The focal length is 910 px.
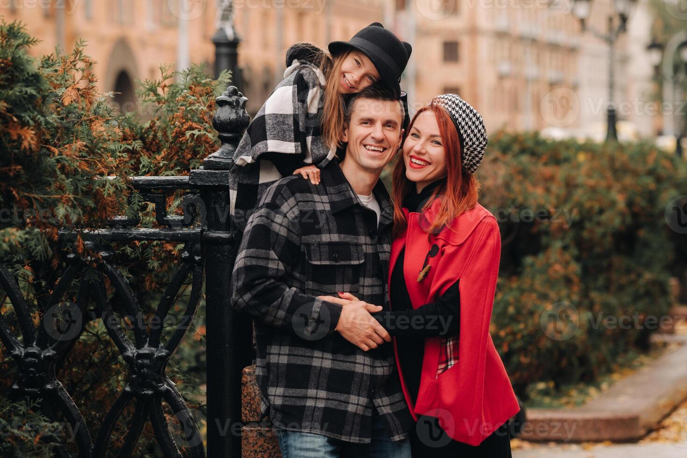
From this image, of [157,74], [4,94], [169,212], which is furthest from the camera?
[157,74]

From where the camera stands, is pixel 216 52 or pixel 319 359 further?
pixel 216 52

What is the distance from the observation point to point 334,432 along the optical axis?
3.08 metres

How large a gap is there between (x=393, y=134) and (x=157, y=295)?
4.89 ft

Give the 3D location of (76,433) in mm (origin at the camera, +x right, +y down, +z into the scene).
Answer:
(-1006, 771, 3434)

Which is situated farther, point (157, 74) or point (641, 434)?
point (157, 74)

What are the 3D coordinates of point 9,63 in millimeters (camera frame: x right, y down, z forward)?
(-1073, -530, 2922)

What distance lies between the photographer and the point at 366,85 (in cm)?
329

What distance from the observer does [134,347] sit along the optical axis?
11.2ft

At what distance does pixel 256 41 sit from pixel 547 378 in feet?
118

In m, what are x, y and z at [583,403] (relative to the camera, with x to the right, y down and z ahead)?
(2.02, 1.47, 7.67)

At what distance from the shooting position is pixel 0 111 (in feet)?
9.53

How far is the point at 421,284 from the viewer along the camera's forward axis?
3.21m

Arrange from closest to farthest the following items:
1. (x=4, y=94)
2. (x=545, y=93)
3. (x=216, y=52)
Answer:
(x=4, y=94) → (x=216, y=52) → (x=545, y=93)

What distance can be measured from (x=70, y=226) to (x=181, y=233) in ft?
1.29

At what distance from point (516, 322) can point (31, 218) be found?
5182mm

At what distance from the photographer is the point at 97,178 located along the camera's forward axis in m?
3.21

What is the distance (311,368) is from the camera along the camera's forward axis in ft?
10.2

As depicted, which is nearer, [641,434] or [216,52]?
[641,434]

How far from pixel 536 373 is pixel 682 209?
138 inches

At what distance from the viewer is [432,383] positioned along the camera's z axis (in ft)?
10.5

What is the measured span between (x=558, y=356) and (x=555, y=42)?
7162 centimetres

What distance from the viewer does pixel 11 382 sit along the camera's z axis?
3.63m
